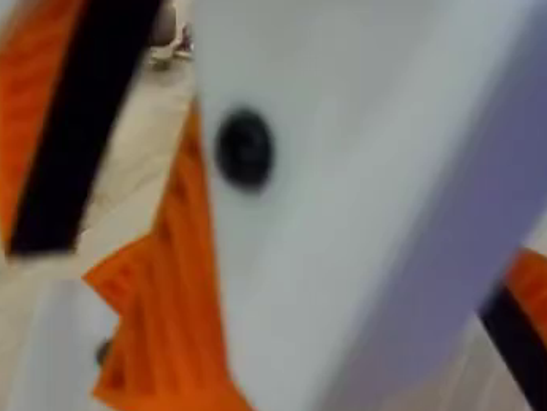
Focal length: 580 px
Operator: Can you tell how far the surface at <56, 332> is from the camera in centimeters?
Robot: 11.8
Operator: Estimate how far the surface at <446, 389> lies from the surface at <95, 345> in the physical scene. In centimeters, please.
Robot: 29.6
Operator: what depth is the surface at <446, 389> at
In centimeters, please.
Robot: 36.4
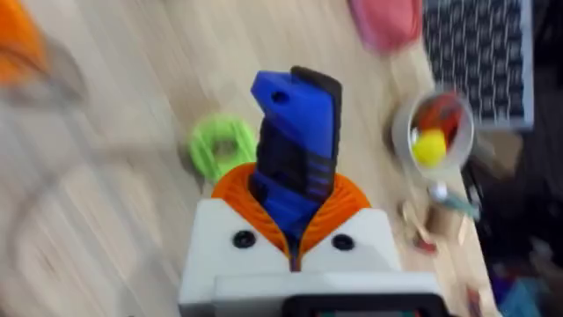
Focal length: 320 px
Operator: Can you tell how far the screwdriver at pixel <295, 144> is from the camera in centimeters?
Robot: 14.3
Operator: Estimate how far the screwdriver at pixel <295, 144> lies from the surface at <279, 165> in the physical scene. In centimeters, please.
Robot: 1.3
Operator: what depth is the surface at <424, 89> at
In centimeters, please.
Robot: 60.8
